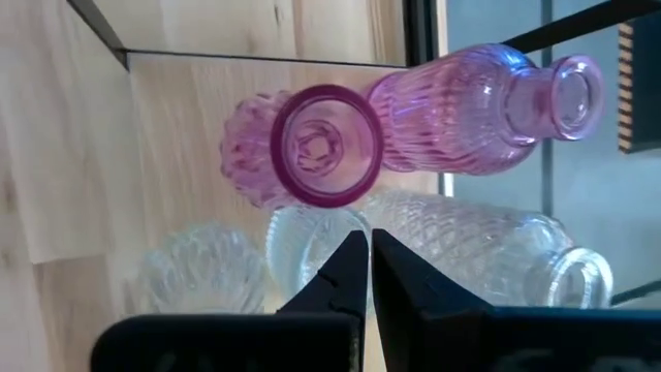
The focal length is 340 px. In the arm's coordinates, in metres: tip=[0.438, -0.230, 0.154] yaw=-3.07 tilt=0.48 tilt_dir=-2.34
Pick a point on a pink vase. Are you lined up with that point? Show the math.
Pink vase: pixel (471, 107)
Where the gripper would land: (276, 202)
Error right in the picture ≈ 0.055 m
Error up in the picture ≈ 0.050 m
Picture right, in the arm's axes = (cos(yaw), sin(yaw)) = (cos(-3.07), sin(-3.07)) = (-0.997, -0.072)
Picture up, in the arm's axes = (-sin(yaw), cos(yaw)) = (0.072, -0.997)
Move = error right × picture right + error up × picture up = 0.055 × (-0.997, -0.072) + 0.050 × (0.072, -0.997) = (-0.051, -0.054) m
Goal = tip + move = (0.438, -0.230) + (-0.051, -0.054) = (0.387, -0.284) m
Length of the move = √((-0.051)² + (-0.054)²) = 0.074 m
Lined up (within 0.02 m)? 0.074 ≥ 0.02, so no
